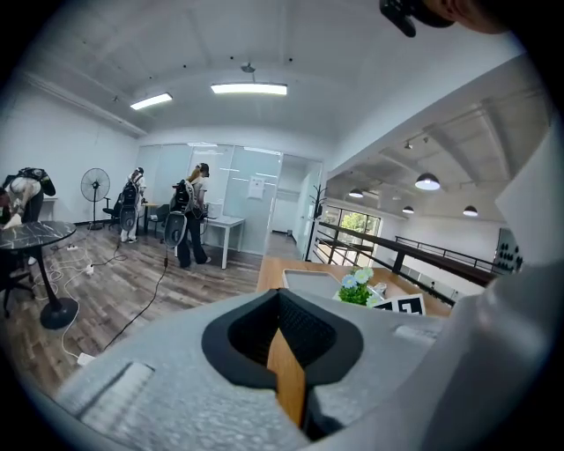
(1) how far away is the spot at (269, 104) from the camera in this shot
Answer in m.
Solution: About 2.625 m.
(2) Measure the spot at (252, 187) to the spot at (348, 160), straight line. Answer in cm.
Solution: Around 204.3 cm.
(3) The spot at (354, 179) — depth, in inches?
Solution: I'd say 231.1 in.
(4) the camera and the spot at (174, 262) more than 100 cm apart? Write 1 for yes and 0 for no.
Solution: 1
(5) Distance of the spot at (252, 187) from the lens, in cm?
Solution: Somewhere near 292.5 cm.
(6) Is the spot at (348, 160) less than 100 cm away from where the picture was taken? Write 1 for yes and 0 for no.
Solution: 0
